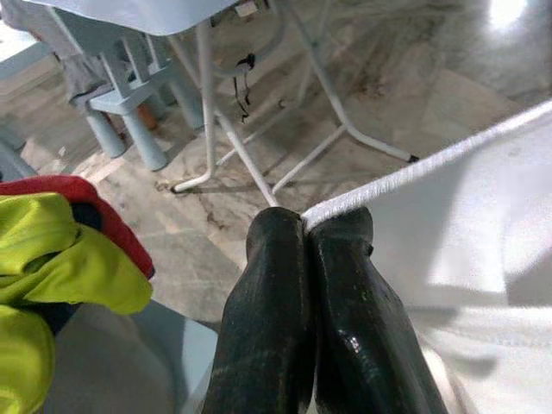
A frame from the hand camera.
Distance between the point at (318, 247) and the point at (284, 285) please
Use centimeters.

1.5 centimeters

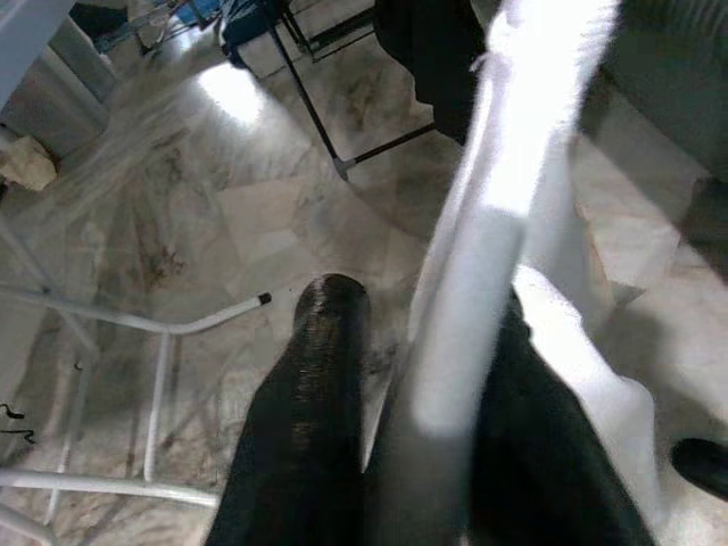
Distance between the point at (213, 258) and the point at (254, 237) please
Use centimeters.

12.3 centimeters

